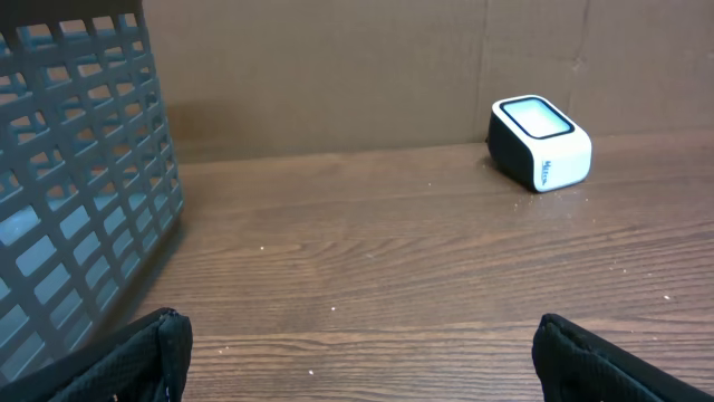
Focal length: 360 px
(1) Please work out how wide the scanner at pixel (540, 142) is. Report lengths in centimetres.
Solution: About 10.4 cm across.
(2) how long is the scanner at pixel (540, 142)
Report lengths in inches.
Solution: 5.8 in, roughly.
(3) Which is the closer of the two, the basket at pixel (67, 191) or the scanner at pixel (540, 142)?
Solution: the basket
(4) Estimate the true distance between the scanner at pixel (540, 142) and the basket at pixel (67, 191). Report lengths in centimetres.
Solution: ~46.7 cm
